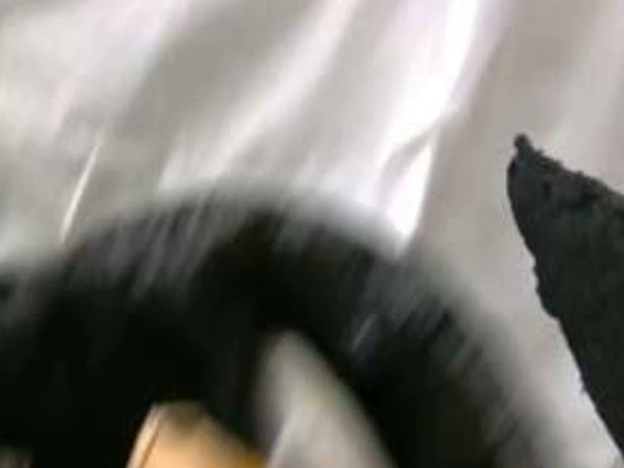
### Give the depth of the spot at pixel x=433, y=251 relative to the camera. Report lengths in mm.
317 millimeters.

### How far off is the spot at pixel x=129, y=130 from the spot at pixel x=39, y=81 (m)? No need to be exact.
0.04 meters.

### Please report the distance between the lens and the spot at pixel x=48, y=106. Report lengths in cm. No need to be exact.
31 centimeters.

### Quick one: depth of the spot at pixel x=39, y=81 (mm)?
309 millimeters.

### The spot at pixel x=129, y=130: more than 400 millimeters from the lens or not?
No.

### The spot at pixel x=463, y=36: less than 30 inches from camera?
Yes.

